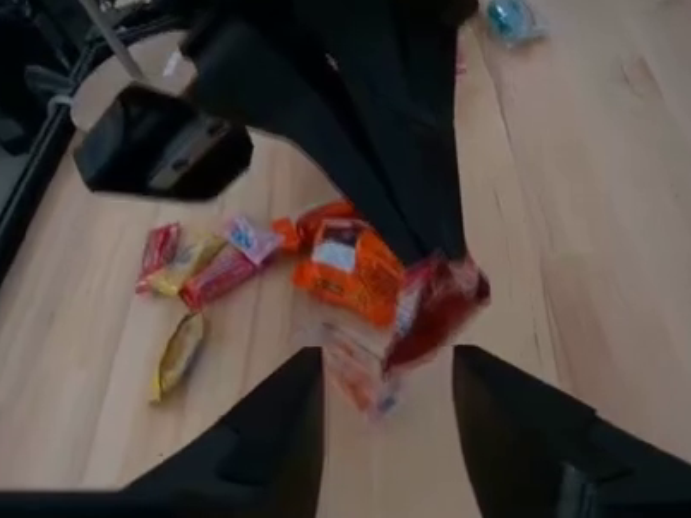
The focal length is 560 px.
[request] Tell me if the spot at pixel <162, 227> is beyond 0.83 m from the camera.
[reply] no
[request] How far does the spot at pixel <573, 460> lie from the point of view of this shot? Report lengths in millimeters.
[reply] 62 mm
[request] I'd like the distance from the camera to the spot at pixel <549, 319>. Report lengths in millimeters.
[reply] 269 mm
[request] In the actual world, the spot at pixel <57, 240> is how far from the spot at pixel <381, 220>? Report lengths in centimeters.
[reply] 38.3 cm
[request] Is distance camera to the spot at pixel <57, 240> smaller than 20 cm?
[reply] no
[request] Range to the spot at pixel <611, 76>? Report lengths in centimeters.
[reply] 36.1 cm
